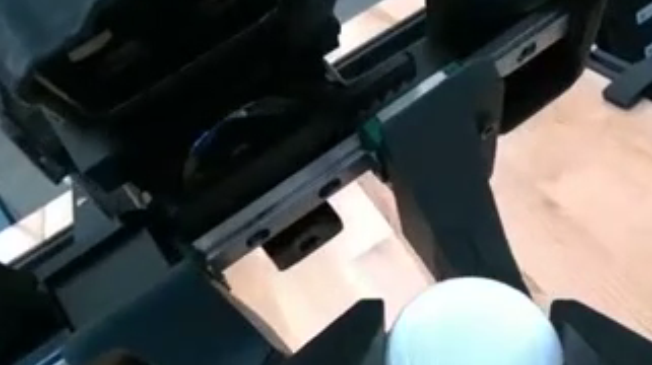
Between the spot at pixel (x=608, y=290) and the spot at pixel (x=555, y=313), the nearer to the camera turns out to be the spot at pixel (x=555, y=313).
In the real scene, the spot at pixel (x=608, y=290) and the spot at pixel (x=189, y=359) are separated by 274 millimetres, point to point.
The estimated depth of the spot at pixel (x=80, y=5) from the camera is 95 millimetres.
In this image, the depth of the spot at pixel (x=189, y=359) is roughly 129 millimetres.
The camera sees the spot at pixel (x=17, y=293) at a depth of 133 millimetres.
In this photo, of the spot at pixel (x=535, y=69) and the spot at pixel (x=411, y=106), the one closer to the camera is the spot at pixel (x=411, y=106).
